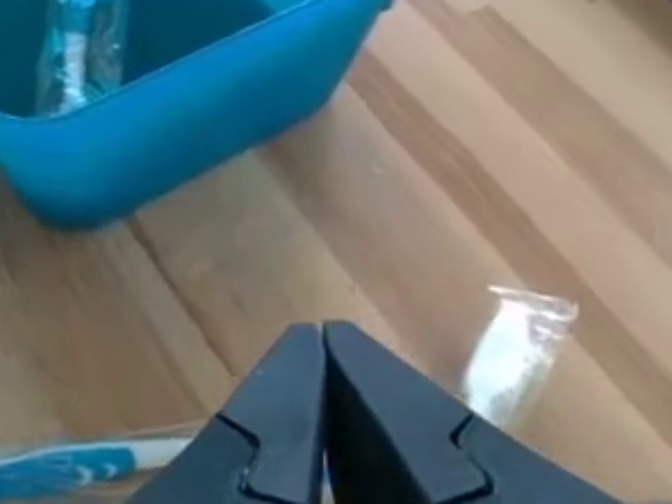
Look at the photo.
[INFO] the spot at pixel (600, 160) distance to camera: 0.257 m.
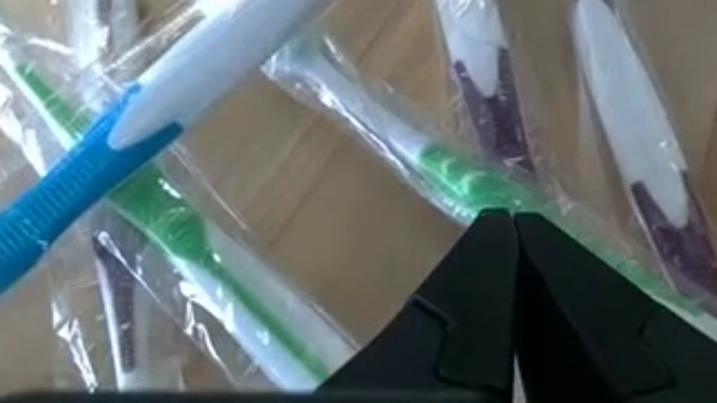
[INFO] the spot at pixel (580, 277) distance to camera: 0.080 m.
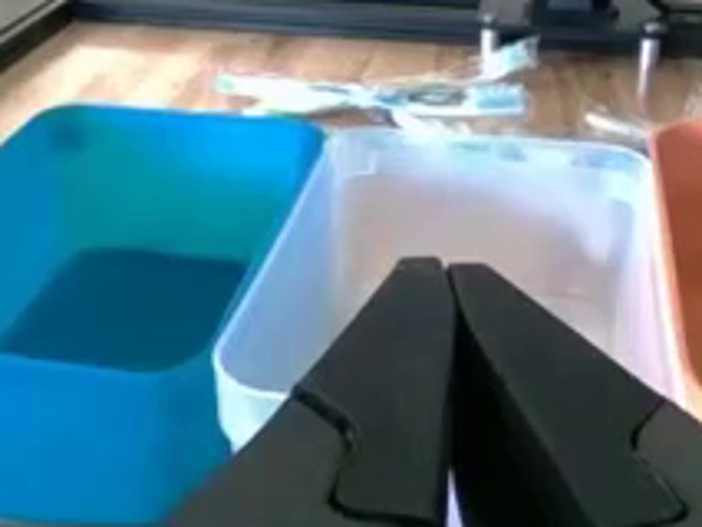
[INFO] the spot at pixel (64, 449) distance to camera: 0.317 m.
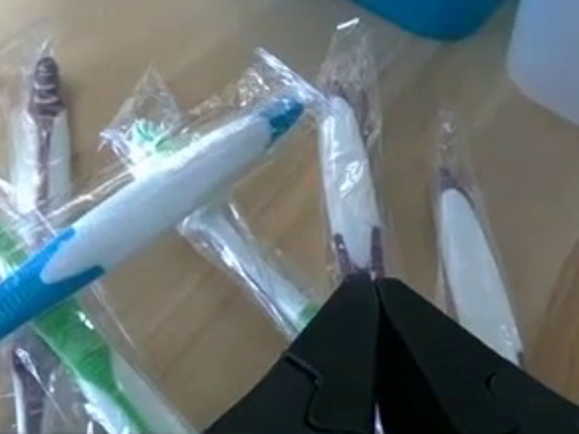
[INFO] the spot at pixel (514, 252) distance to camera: 0.187 m.
